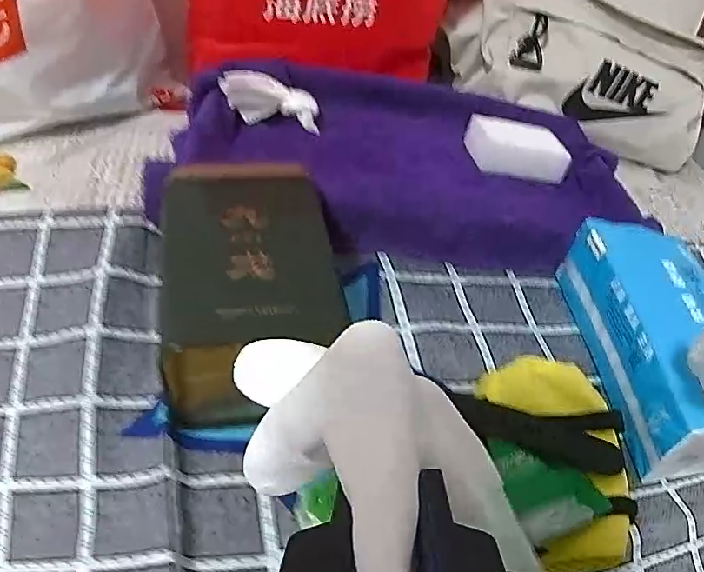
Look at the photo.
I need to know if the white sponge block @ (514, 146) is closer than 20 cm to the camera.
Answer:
No.
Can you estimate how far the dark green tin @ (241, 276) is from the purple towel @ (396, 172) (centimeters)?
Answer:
I get 21.6 cm.
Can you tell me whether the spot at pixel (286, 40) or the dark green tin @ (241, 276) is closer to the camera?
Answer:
The dark green tin @ (241, 276), by the look of it.
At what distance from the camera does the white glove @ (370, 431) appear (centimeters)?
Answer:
Approximately 10.6 cm.
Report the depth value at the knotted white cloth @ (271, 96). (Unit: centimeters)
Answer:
Maybe 41.1 cm.
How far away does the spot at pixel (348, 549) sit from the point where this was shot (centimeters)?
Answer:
The depth is 8.4 cm.
